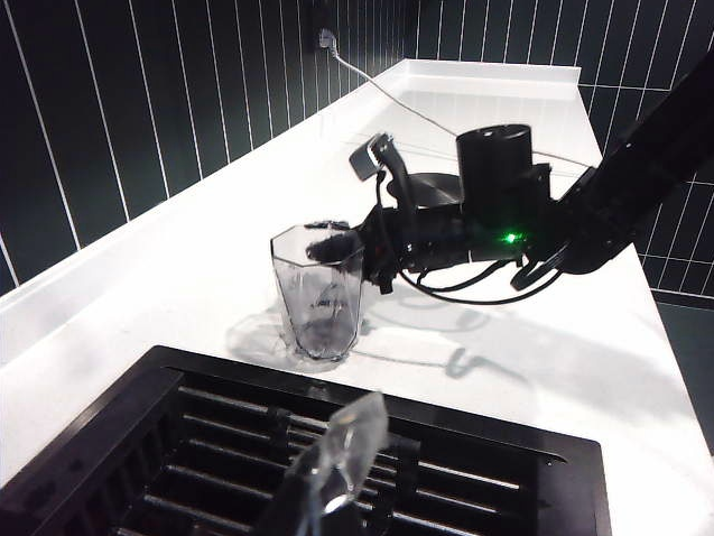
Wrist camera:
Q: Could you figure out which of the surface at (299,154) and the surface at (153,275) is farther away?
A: The surface at (299,154) is the more distant one.
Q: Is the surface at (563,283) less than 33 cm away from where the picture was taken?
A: No
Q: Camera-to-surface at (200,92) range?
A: The camera is 70.7 cm from the surface at (200,92).
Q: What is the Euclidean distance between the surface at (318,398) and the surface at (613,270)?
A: I get 41.8 cm.
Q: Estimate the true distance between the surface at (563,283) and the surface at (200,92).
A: I get 54.0 cm.
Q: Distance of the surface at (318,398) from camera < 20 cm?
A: No
